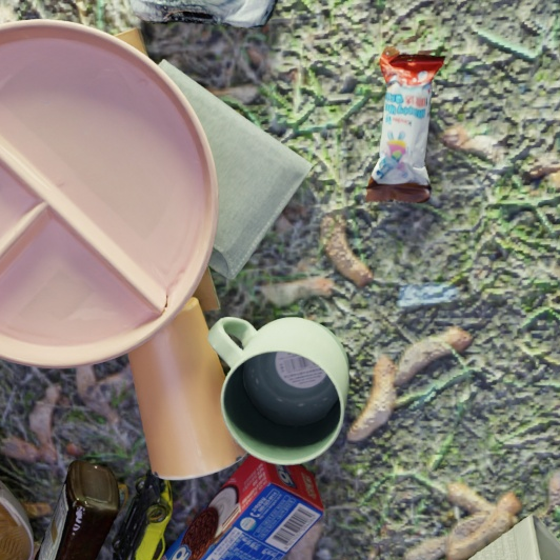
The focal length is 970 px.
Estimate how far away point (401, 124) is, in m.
0.649
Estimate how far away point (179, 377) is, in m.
0.685
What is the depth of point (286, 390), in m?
0.651
